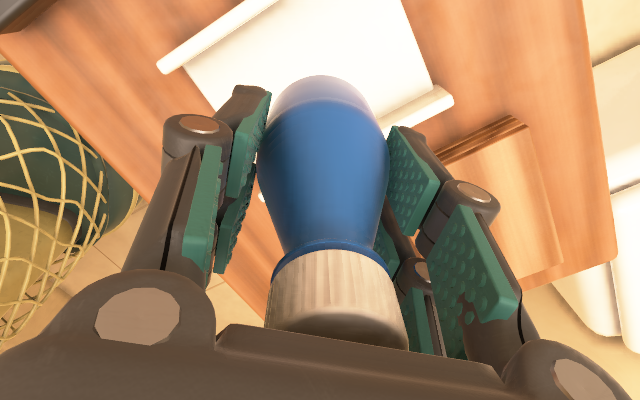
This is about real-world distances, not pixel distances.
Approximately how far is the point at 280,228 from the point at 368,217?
24 mm

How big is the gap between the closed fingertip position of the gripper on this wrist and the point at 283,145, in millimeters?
24

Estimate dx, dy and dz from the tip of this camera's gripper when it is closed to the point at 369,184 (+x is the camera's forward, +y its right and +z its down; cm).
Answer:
(-2.8, 1.5, 0.1)

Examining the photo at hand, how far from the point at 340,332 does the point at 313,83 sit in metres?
0.111

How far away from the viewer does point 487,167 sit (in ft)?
0.928

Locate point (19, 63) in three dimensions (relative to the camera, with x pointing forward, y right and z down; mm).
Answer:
(265, -229, -104)

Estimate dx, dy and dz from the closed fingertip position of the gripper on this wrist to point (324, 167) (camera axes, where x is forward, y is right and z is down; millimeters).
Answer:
(-32, 2, -4)

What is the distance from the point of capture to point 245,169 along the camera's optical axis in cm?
9.5

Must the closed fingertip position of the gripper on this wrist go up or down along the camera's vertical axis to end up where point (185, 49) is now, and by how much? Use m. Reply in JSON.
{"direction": "up", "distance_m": 0.094}

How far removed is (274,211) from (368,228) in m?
0.029

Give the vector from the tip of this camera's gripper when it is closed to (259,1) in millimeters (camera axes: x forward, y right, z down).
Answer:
(87, -37, -118)

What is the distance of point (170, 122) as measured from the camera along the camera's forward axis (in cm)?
8.0

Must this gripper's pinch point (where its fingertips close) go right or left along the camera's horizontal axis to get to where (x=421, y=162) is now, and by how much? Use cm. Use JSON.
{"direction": "right", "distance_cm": 3.2}

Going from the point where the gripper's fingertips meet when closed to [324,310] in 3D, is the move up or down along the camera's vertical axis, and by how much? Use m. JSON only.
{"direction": "down", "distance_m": 0.024}

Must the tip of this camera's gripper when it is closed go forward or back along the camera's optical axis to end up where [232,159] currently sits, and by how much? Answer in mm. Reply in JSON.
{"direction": "back", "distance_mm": 37}

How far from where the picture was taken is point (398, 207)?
11.3 cm

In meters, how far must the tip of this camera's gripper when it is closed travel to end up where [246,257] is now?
0.261

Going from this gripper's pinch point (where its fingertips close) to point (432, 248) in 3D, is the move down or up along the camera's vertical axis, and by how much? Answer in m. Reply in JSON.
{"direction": "down", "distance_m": 0.018}

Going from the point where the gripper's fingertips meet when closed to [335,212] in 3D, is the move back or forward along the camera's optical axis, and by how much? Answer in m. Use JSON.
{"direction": "back", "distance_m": 0.043}

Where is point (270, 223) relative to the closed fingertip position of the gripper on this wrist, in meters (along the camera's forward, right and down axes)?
(0.218, -0.048, 0.029)
